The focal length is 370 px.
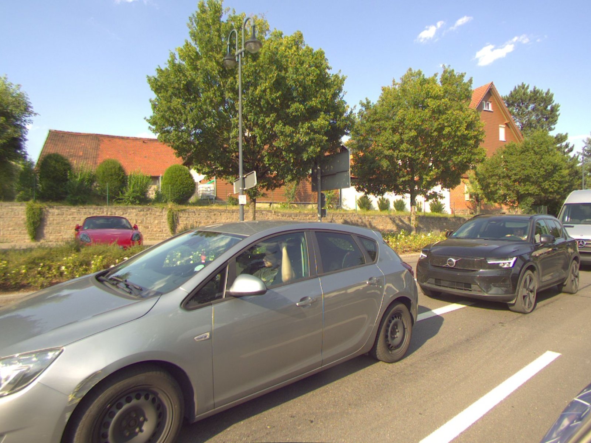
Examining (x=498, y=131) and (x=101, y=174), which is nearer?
(x=101, y=174)

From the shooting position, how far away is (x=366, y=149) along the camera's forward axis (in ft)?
65.9

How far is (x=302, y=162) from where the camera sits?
12.8 meters

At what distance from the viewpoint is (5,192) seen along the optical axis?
22326mm

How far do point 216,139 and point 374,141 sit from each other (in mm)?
8796

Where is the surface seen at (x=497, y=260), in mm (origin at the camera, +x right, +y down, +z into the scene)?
(3224, 598, 5897)

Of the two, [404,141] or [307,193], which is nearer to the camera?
[404,141]

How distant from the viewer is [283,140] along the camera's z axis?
1183 centimetres

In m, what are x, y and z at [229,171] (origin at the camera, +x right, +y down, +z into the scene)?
(-2.83, -2.07, 15.66)

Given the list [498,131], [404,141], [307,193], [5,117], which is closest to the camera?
[404,141]

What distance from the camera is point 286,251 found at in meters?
3.31

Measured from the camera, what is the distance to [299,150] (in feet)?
41.5

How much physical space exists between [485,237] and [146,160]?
38.2 metres

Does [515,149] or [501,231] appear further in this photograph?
[515,149]

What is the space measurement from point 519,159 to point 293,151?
16978 millimetres

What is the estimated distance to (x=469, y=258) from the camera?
604cm

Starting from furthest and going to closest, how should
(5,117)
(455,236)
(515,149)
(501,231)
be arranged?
(515,149), (5,117), (501,231), (455,236)

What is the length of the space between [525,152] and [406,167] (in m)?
9.85

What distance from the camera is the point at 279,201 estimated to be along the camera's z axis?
27.5 m

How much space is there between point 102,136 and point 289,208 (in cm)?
2717

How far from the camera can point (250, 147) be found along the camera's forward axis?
1366 centimetres

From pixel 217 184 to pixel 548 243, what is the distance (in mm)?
21871

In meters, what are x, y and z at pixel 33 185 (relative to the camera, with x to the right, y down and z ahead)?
(-13.91, -1.84, 19.25)
